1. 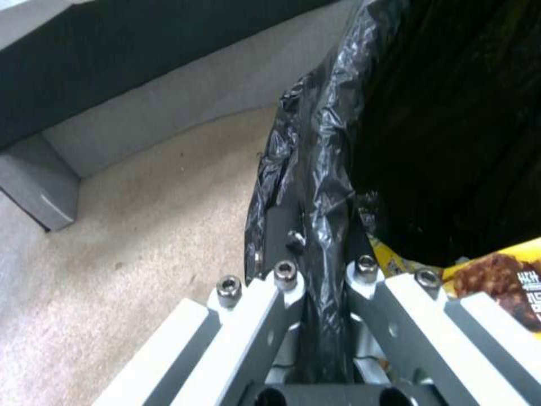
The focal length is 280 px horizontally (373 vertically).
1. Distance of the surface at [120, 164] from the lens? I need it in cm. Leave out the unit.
64.9
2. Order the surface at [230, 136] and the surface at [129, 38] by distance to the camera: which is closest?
surface at [129, 38]
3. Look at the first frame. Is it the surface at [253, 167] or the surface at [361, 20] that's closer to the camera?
surface at [361, 20]
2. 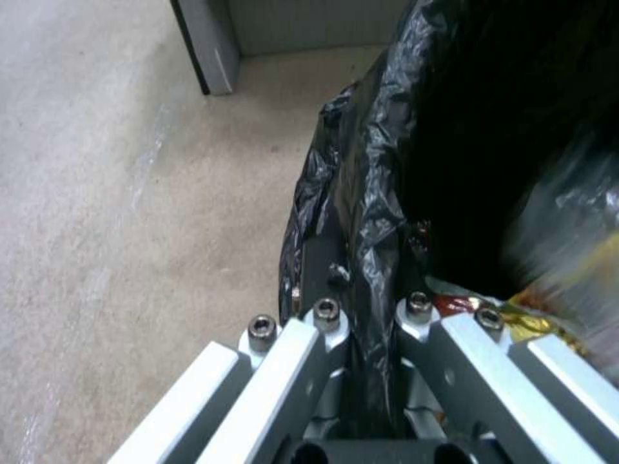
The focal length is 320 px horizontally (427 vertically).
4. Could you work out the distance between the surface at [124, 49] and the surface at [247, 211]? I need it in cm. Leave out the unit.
59.4
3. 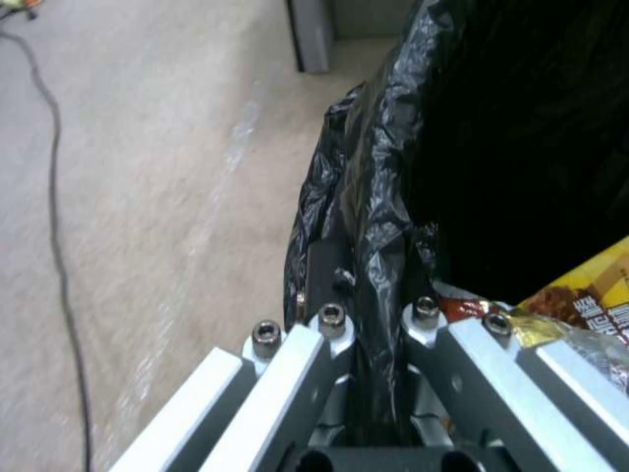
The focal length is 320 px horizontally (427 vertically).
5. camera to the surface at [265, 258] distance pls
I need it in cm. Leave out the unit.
45.4
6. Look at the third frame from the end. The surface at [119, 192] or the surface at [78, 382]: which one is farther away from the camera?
surface at [119, 192]
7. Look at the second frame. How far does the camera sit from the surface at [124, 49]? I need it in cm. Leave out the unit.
79.1
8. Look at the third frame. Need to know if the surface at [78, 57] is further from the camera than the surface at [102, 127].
Yes
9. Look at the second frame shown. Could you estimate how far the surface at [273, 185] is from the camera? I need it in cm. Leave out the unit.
49.6
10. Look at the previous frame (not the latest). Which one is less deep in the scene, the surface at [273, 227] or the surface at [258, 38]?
surface at [273, 227]
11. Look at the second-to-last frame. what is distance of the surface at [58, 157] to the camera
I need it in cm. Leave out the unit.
61.2
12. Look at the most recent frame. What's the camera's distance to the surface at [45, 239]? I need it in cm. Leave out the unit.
56.0
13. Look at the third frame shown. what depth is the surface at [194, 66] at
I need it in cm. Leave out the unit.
75.9
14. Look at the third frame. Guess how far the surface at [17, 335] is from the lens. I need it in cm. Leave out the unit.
47.0
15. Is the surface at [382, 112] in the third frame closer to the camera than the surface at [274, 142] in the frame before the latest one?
Yes
